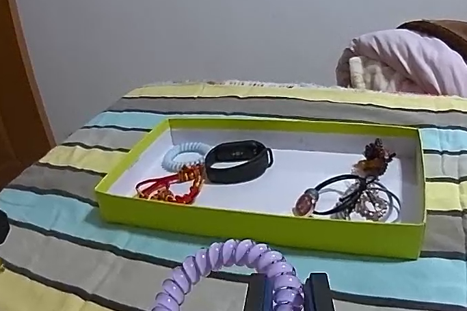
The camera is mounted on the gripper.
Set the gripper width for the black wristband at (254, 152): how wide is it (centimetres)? 7.2
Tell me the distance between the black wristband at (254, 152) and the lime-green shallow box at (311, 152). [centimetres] 5.9
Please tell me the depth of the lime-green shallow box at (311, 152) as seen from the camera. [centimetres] 43.5
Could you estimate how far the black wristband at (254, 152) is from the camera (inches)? 16.9
